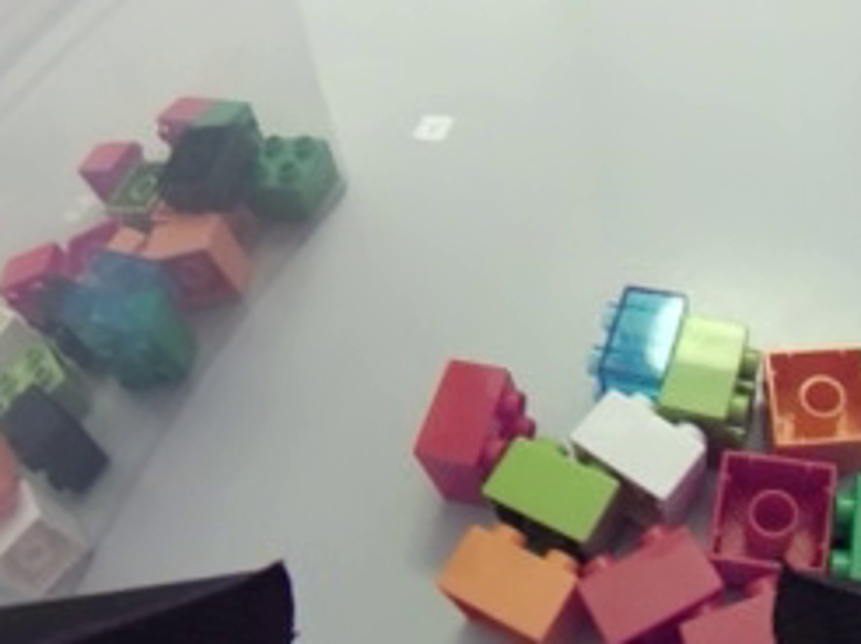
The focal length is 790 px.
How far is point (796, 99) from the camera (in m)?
0.314
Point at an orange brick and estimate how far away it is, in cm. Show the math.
Pixel: (505, 582)
Edge pixels: (450, 553), (569, 612)
Size in pixels = √((569 - 450)² + (612 - 553)²) = 133 px
Real size ≈ 3.4 cm
Depth = focal length · real size / size in pixels = 790 · 3.4 / 133 = 20.2 cm
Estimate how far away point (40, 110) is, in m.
0.181
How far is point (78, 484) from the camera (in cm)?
24.1
